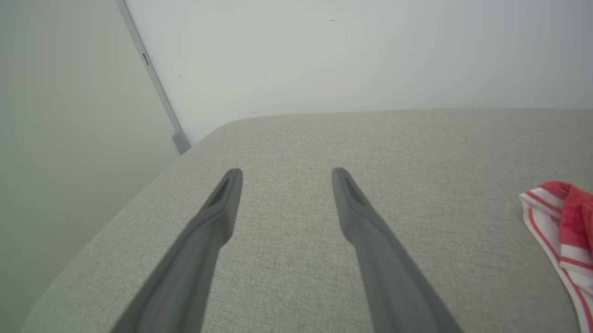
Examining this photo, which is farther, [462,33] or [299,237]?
[462,33]

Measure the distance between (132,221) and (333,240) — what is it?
0.274 metres

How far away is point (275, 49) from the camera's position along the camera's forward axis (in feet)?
2.067

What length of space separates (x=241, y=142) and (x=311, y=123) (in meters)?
0.142

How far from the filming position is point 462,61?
52.4cm

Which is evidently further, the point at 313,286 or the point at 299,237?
the point at 299,237

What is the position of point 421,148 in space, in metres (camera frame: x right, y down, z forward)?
(0.171, -0.015, 0.309)

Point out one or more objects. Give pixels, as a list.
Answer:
- garment [562, 231]

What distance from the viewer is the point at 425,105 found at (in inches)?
23.67

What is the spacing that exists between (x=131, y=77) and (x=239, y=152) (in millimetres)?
582

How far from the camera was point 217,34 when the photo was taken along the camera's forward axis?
0.650 meters

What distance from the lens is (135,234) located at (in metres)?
0.278

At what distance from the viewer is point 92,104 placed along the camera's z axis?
1.979ft

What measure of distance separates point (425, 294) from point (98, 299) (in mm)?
300

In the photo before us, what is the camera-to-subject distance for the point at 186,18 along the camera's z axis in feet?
2.117

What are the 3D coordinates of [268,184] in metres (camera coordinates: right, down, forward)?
(-0.037, 0.034, 0.300)

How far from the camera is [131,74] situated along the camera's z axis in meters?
0.702

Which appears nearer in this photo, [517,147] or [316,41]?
[517,147]
